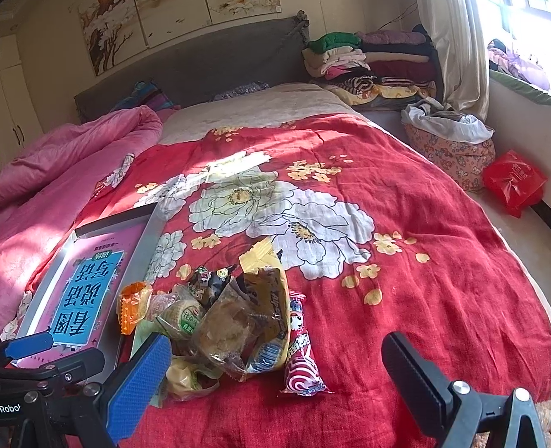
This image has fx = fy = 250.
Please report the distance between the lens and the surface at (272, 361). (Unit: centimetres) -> 15.8
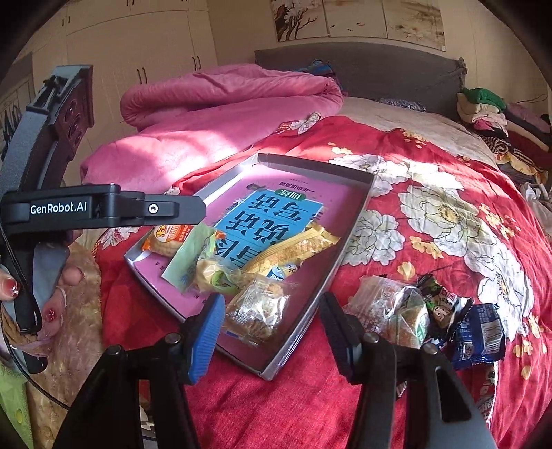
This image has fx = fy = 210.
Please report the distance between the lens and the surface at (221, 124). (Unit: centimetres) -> 47.4
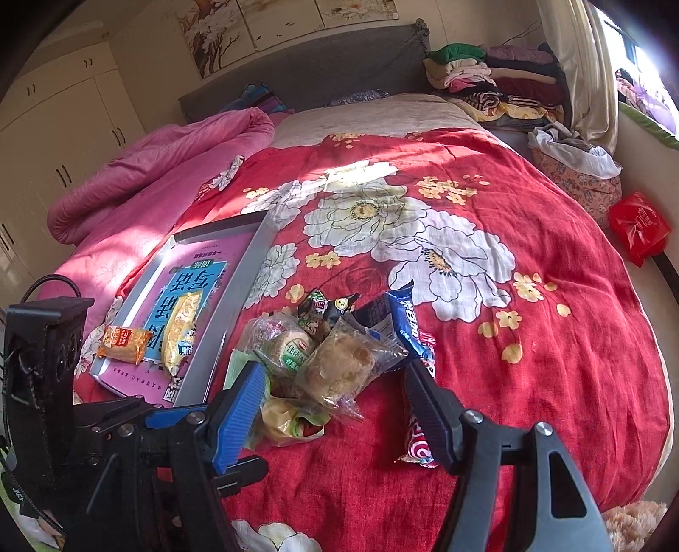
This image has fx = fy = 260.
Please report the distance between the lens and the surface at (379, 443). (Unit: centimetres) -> 15.2
